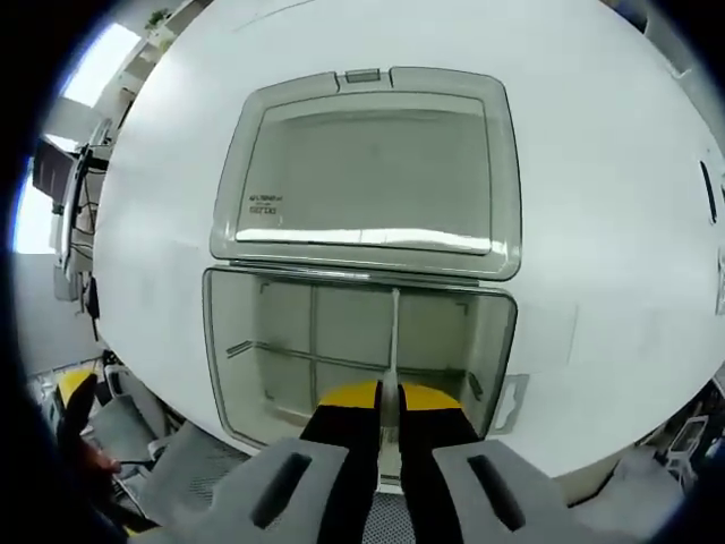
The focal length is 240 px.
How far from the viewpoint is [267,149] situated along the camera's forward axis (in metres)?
0.120

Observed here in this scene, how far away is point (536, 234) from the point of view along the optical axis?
0.426 feet

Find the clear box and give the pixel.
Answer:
(225, 374)

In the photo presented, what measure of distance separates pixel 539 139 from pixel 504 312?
0.135 m

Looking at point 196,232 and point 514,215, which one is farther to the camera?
point 196,232

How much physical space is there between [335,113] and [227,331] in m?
0.151

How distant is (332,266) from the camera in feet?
0.371

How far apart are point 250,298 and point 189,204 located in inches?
4.78

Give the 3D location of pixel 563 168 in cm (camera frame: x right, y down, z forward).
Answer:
(13.2, -7.9, 12.4)

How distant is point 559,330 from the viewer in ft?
0.423

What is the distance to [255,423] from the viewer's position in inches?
5.21

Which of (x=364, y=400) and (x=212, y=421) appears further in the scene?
(x=212, y=421)

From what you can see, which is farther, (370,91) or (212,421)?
(212,421)

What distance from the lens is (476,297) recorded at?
0.447 ft

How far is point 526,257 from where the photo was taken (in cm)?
13.2

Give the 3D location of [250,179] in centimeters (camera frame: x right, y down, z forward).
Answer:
(-7.9, -5.9, 12.0)

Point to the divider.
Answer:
(394, 330)

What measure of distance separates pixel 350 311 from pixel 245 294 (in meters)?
0.077

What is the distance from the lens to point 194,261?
164 millimetres
